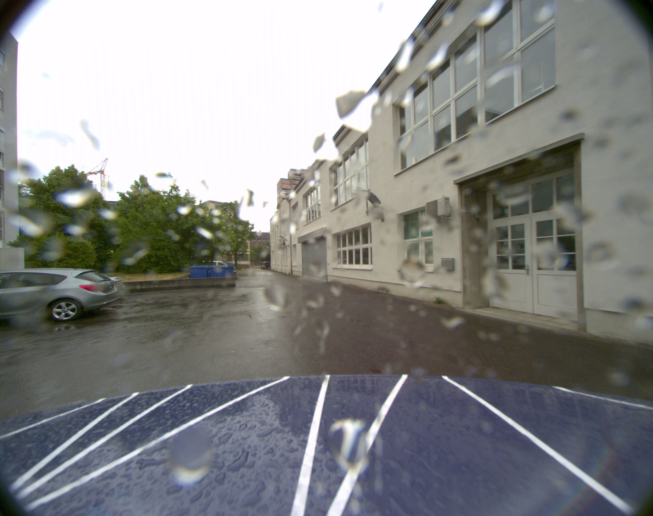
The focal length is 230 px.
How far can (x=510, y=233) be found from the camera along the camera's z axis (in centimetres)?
706

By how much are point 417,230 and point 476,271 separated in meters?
2.87

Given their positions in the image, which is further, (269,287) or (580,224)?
(269,287)

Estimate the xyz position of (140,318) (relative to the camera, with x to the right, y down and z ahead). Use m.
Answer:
(-5.82, 1.81, 7.13)

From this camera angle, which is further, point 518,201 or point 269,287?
point 269,287

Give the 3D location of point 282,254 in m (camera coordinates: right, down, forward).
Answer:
(-6.17, -0.86, 30.84)

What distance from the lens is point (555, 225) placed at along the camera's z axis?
16.4 ft

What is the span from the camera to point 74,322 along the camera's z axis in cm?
642

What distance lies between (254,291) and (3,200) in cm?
2234

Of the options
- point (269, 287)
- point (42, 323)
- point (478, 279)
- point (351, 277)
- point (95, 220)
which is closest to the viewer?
point (478, 279)

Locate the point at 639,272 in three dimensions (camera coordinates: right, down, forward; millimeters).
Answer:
(4681, 184, 3450)

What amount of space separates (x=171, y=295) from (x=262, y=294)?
178 inches

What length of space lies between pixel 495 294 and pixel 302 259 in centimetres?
1703

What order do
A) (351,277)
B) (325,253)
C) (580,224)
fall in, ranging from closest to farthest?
(580,224), (351,277), (325,253)

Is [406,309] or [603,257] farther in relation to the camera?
[406,309]

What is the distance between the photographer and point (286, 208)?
1097 inches

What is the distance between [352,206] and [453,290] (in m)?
7.02

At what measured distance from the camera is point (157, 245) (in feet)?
59.8

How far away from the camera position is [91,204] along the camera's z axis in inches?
1086

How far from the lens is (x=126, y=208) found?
3060 centimetres

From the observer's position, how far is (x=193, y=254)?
2106 cm

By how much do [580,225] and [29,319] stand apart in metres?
12.7

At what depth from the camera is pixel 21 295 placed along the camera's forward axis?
236 inches
